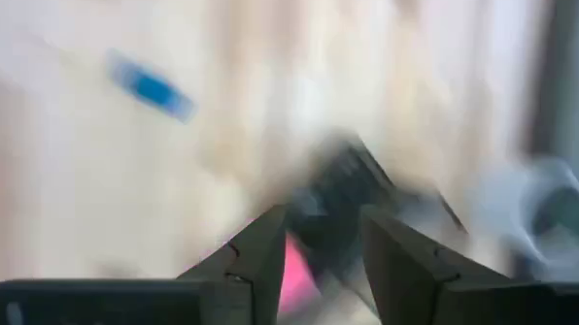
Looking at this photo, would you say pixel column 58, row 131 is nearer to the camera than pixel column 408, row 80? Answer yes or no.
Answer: Yes.
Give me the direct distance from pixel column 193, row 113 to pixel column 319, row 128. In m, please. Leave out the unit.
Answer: 0.119
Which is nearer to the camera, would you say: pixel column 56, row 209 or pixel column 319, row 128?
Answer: pixel column 56, row 209
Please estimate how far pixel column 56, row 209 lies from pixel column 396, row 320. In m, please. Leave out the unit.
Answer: 0.274
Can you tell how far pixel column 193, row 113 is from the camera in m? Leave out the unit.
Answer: 0.273
